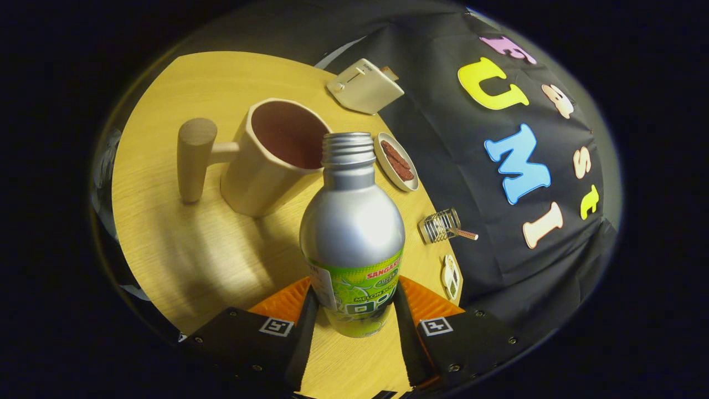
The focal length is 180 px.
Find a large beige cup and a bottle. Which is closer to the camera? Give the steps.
Large beige cup: at (274, 157), depth ≈ 11.6 cm
Bottle: at (353, 234), depth ≈ 8.3 cm
Compare the depths: 8.3 < 11.6
Closer: bottle
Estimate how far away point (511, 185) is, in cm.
56.0
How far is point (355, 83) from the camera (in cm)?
37.9
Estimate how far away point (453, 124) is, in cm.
60.9
